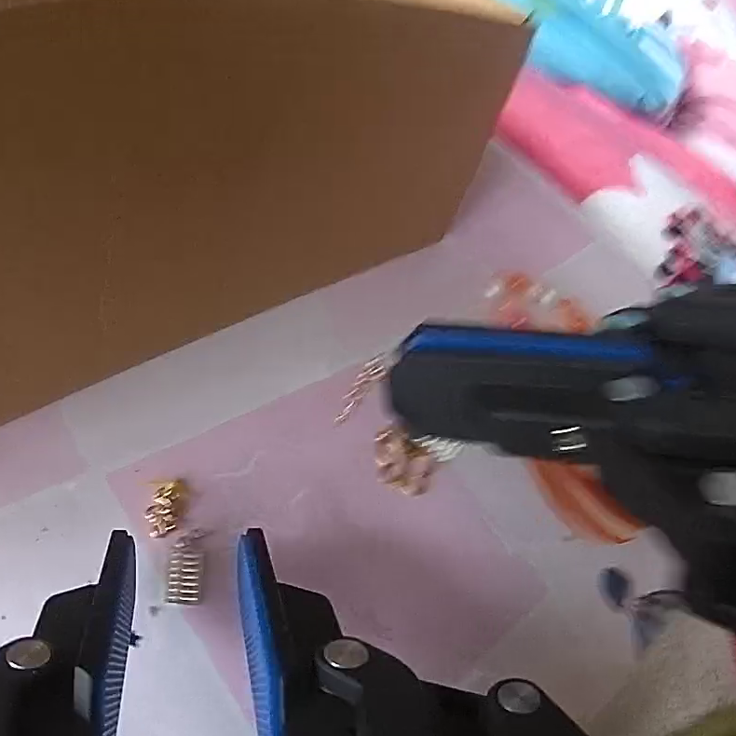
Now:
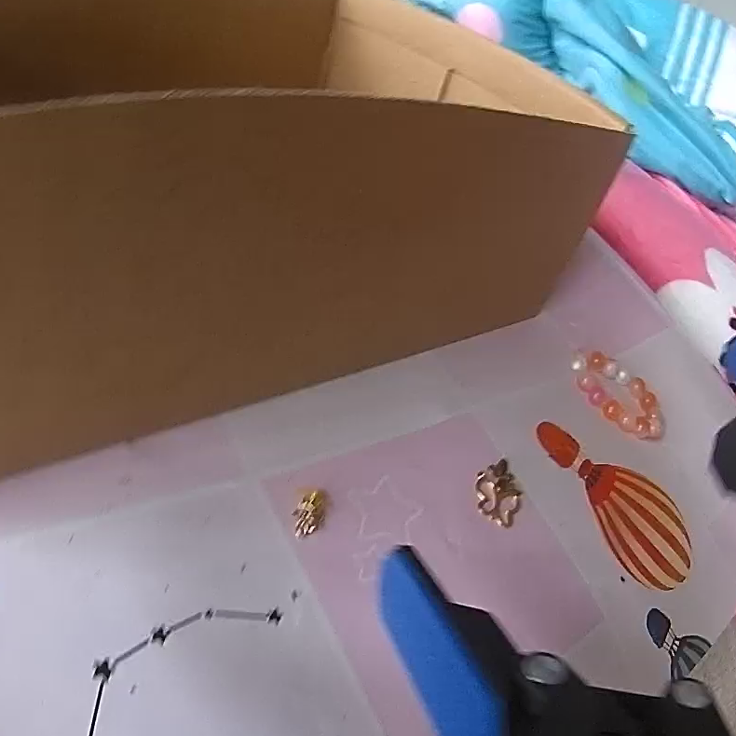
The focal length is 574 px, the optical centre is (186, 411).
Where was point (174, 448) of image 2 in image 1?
[5, 448]
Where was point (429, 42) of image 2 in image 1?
out of view
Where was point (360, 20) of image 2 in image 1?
out of view
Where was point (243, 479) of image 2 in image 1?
[85, 475]
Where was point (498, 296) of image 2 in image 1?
[388, 223]
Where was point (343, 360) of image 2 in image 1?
[198, 318]
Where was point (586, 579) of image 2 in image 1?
[522, 545]
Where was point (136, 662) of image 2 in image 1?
out of view
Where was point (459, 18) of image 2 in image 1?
out of view
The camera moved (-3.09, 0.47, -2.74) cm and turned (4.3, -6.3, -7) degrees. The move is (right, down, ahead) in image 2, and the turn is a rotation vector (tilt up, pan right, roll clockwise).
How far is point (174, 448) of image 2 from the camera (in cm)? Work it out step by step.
In image 1: (5, 448)
Lens distortion: too large to triangulate
Estimated depth ≈ 18.4 cm
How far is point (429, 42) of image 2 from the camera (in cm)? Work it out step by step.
In image 1: out of view, so can't triangulate
Estimated depth ≈ 24.7 cm
